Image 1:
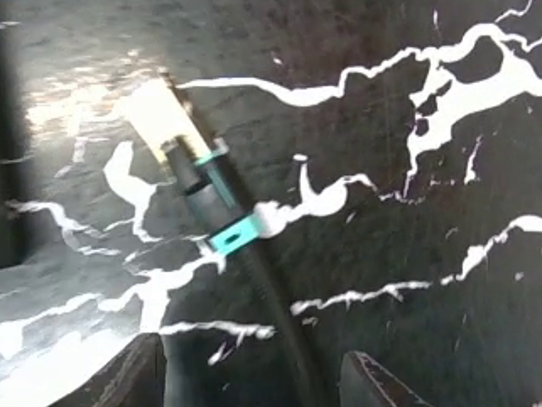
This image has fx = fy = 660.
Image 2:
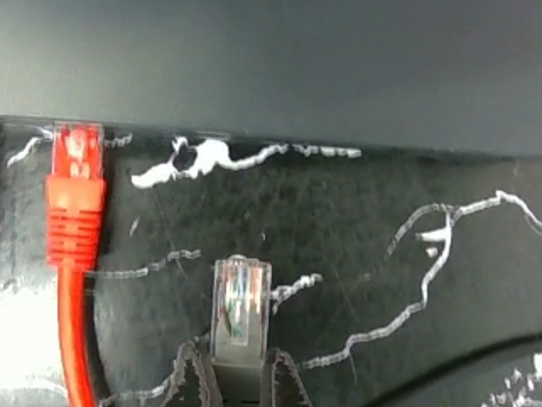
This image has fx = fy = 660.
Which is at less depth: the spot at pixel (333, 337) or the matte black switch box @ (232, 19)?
matte black switch box @ (232, 19)
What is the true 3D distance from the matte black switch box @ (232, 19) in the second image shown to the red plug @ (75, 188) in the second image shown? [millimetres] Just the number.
53
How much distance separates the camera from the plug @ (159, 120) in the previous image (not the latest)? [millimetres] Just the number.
161
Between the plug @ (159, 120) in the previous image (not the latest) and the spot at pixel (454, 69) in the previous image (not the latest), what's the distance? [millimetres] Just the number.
72
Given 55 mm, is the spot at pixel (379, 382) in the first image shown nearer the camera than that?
no
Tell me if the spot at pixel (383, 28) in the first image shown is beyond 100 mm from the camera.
yes
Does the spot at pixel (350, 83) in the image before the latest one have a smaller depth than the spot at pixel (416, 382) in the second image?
yes
